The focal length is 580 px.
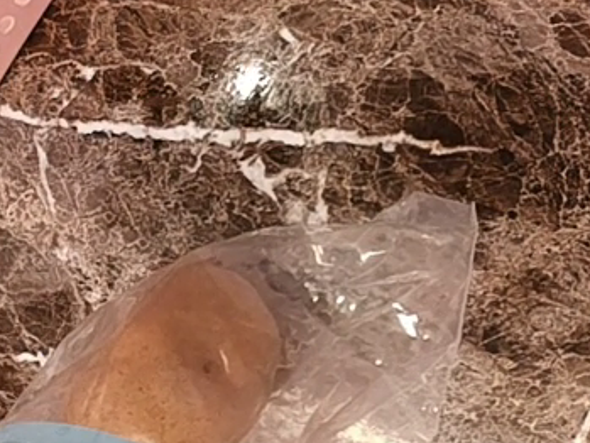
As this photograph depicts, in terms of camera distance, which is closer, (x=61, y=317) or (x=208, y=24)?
(x=208, y=24)

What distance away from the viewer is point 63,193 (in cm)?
24.8

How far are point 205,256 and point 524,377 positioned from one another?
130 mm

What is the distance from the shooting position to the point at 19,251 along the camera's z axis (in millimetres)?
256

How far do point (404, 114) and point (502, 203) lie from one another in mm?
48

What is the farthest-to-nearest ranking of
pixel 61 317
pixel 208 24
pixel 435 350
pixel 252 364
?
pixel 61 317 → pixel 208 24 → pixel 435 350 → pixel 252 364

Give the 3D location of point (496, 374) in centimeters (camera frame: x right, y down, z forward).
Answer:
(7.3, 5.5, 19.6)

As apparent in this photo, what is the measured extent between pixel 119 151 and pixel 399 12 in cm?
12.8

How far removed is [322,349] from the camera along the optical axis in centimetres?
20.7

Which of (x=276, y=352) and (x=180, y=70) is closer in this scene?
(x=276, y=352)

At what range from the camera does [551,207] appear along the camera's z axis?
19.1cm

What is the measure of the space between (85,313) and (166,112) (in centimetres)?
9.6

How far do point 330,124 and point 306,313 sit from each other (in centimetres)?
7.0

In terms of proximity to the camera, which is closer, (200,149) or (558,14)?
(558,14)

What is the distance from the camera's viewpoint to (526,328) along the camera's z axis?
19.3cm

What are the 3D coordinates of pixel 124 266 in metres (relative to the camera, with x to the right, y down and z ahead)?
(-0.073, 0.019, 0.239)

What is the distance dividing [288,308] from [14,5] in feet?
0.590

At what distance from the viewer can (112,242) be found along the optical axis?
24.0cm

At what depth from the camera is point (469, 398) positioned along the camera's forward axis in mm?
199

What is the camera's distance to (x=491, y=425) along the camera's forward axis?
7.74 inches

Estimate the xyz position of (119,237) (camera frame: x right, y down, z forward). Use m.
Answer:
(-0.075, 0.007, 0.239)

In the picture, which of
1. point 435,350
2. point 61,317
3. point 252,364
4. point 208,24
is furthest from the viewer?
point 61,317

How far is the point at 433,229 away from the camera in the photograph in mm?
203
